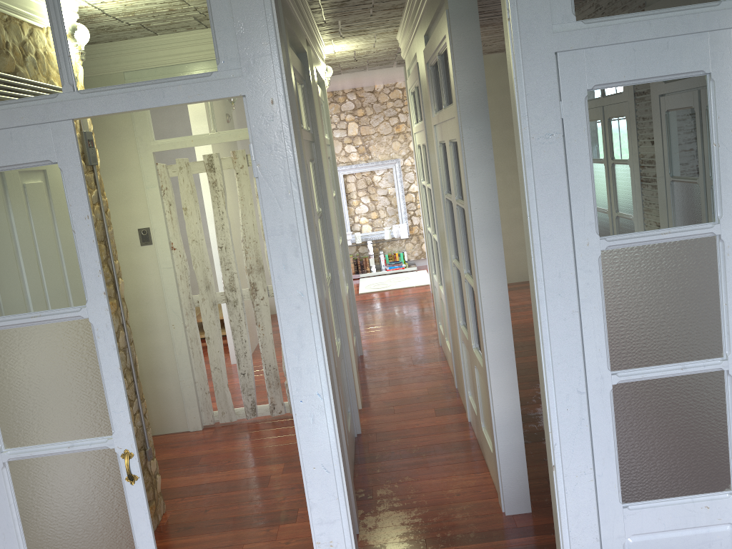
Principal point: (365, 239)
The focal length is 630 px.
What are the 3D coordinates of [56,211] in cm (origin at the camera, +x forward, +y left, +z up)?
(193, 94, 8)

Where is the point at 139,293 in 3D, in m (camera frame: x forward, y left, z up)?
(4.84, 1.73, -0.42)

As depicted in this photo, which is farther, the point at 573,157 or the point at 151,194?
the point at 151,194

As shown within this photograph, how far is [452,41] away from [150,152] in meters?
2.63

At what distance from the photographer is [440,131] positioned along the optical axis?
3.94m

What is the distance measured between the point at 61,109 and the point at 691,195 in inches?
74.8

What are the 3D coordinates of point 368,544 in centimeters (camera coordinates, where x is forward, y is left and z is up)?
(324, -1, -156)

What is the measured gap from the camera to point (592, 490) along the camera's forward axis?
2020 millimetres

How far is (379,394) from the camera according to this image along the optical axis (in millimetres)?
5212

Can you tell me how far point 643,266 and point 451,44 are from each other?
5.07 feet

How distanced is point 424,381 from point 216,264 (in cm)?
246

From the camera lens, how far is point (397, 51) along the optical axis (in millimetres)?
6813

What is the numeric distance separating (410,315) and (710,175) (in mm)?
5720

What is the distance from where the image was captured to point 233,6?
1.82 m

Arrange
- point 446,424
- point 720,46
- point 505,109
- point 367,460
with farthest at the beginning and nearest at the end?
point 505,109 → point 446,424 → point 367,460 → point 720,46

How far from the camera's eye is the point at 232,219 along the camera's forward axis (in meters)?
6.74

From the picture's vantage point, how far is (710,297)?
196cm

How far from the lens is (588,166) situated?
189 centimetres

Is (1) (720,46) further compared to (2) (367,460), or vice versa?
(2) (367,460)

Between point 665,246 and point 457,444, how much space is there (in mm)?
2615

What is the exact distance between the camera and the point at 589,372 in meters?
1.98

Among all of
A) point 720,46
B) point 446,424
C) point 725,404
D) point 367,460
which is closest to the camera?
point 720,46

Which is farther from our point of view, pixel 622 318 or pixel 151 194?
pixel 151 194
